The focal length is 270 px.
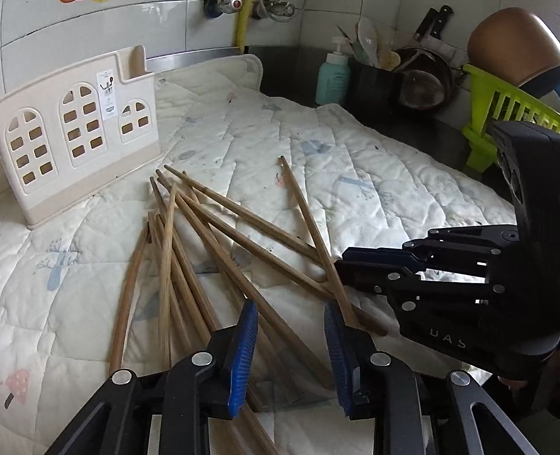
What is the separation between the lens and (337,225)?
8.93 inches

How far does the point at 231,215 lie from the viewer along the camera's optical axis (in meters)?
0.23

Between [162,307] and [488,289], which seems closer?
[488,289]

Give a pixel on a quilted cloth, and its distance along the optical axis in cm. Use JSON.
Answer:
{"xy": [376, 166], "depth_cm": 31.4}

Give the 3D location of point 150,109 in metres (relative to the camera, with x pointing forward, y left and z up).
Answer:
(0.268, 0.151, 0.139)

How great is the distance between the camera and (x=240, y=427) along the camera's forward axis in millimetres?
107

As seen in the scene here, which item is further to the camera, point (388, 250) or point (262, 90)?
point (262, 90)

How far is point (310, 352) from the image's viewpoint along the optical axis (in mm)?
138

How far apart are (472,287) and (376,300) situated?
2.85 inches

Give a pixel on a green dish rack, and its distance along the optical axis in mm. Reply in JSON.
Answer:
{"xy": [494, 86], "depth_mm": 285}

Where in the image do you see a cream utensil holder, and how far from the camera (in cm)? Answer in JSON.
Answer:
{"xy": [74, 145], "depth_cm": 20.3}

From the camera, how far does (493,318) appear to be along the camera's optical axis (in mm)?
89

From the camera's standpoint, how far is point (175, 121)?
0.40m

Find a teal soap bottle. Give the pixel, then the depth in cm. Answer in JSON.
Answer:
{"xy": [333, 79], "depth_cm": 49.3}

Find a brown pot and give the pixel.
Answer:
(512, 44)

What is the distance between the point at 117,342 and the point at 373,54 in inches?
24.09

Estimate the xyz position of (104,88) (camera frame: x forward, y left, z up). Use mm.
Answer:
(201, 176, 139)

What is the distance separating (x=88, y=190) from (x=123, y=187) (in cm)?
4.3

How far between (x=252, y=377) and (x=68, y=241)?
0.659 ft

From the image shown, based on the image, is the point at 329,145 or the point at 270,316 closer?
the point at 270,316

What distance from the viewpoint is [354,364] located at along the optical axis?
7.4 centimetres

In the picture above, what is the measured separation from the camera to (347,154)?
0.33 meters
